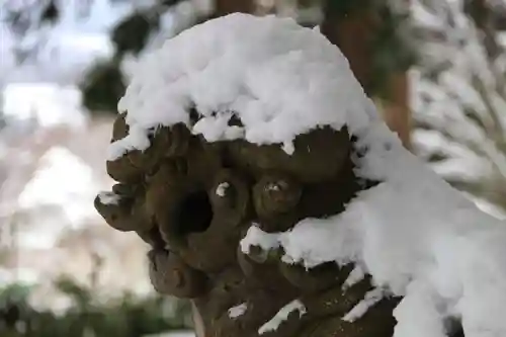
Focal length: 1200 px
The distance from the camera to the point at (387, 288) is 1.44 m.
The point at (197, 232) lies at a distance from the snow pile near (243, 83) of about 0.20 m.
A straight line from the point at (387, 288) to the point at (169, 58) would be 0.43 m long.
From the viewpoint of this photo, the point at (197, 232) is 1.54 m away.
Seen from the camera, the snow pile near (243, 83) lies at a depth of 1.52 m.
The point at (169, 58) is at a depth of 1.59 m.
